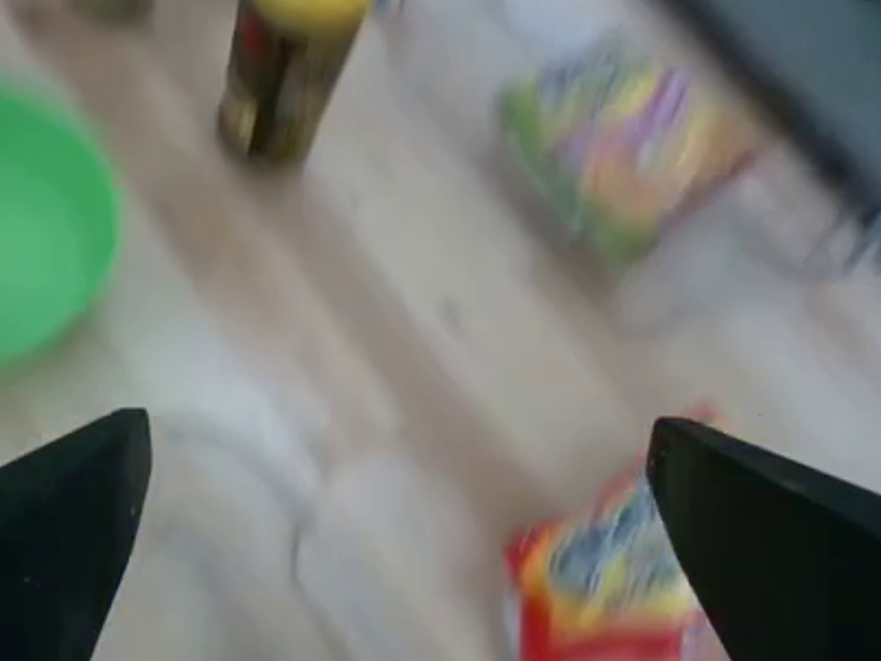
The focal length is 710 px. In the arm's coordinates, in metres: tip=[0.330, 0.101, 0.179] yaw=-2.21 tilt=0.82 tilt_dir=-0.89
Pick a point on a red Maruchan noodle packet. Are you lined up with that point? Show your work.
Red Maruchan noodle packet: at (608, 613)
Where the gripper would land, going straight down: (237, 569)
Offset right in the picture: about 0.138 m
Offset up in the picture: about -0.016 m
Picture right, in the arm's axes = (cos(yaw), sin(yaw)) = (cos(-2.21), sin(-2.21)) = (-0.597, -0.803)
Picture up, in the arm's axes = (-sin(yaw), cos(yaw)) = (0.803, -0.597)
Move = offset right * picture right + offset up * picture up = 0.138 * (-0.597, -0.803) + (-0.016) * (0.803, -0.597) = (-0.095, -0.101) m
Target = tip + move = (0.330, 0.101) + (-0.095, -0.101) = (0.235, 0.000) m
Distance to move = sqrt((-0.095)^2 + (-0.101)^2) = 0.139 m
Lined up (within 0.02 m)? 0.139 >= 0.02, so no
